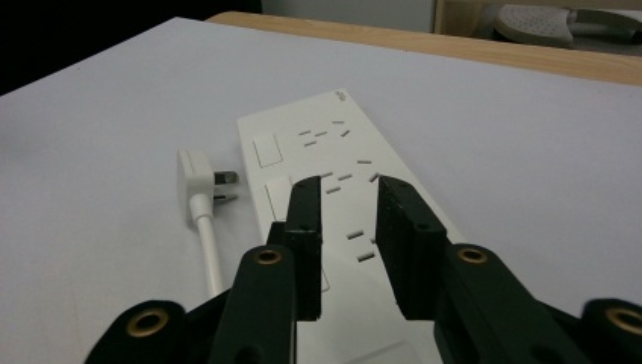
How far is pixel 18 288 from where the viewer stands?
188 millimetres

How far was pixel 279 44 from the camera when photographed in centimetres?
38.8

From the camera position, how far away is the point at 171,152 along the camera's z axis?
263 mm

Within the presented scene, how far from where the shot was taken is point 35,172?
272 millimetres

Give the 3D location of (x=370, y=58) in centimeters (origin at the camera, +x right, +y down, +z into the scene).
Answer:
(5.0, -12.4, 33.0)

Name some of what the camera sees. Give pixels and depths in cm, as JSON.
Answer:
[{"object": "strip", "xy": [333, 160], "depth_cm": 19.0}]

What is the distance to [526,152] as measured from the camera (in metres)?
0.207

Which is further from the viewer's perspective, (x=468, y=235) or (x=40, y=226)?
(x=40, y=226)

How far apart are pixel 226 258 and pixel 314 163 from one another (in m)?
0.073

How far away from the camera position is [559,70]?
30.0 centimetres

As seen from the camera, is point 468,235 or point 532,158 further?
point 532,158

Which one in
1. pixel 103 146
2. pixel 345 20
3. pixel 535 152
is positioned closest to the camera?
pixel 535 152

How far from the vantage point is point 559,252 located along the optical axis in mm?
157

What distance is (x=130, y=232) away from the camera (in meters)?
0.207

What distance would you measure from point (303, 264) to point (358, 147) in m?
0.127

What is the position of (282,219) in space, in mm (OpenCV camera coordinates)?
(-19, 19, 163)

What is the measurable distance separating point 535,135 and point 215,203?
216mm

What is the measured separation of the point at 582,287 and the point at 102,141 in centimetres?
35.2
